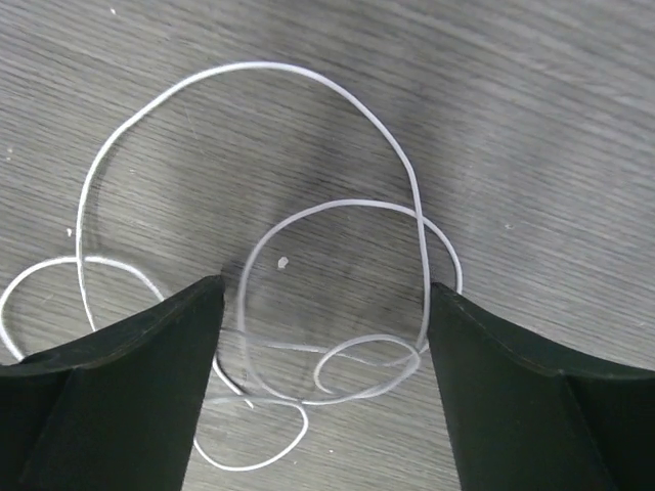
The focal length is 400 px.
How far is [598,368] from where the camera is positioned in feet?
0.23

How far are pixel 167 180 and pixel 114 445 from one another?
0.09m

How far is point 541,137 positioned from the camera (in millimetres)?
129

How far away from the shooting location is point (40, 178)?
0.461 ft

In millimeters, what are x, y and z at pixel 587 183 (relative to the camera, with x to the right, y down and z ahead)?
(88, -21, 134)

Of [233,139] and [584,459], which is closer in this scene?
[584,459]

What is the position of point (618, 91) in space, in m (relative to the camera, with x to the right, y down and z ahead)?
(0.090, -0.048, 0.124)

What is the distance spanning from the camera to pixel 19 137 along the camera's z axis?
0.445 ft

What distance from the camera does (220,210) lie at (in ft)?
0.47

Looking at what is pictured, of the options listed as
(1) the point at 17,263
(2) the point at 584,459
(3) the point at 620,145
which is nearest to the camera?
(2) the point at 584,459

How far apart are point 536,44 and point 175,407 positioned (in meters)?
0.15

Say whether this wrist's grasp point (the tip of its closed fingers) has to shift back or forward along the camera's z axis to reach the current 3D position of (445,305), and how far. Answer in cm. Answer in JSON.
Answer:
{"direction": "back", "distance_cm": 2.7}

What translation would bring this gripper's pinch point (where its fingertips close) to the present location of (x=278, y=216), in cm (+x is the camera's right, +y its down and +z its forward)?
(-1.5, -2.8, -0.7)

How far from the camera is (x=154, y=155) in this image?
0.14m

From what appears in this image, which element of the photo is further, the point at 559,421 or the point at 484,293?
the point at 484,293

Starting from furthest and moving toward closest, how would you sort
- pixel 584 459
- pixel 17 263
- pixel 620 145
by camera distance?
1. pixel 17 263
2. pixel 620 145
3. pixel 584 459

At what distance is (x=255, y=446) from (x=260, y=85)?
15.5cm

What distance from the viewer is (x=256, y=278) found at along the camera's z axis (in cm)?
15.2

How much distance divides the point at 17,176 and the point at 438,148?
0.15m

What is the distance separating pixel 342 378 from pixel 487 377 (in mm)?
87

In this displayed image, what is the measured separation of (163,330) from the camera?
0.10 metres

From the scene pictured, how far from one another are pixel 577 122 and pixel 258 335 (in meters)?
0.14

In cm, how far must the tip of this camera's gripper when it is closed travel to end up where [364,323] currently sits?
2.3

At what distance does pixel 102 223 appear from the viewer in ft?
0.48

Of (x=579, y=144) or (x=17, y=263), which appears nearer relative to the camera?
(x=579, y=144)

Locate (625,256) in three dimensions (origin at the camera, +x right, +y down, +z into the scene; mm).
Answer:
(107, 4, 143)

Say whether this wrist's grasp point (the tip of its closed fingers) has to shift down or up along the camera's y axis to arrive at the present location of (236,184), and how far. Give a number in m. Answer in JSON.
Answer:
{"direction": "up", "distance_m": 0.039}
